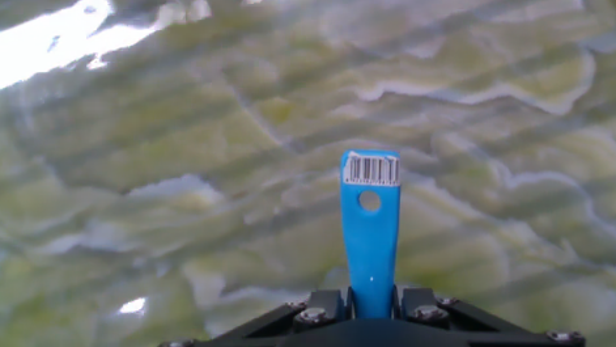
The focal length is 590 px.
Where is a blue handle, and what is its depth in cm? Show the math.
Position in the image: (369, 165)
Edge pixels: (344, 234), (396, 234)
Size in pixels = 396 - 344 = 52 px
Real size ~ 1.4 cm
Depth = focal length * real size / size in pixels = 590 * 1.4 / 52 = 15.9 cm
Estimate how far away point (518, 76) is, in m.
0.351
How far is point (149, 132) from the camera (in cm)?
37.0
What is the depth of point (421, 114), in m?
0.354
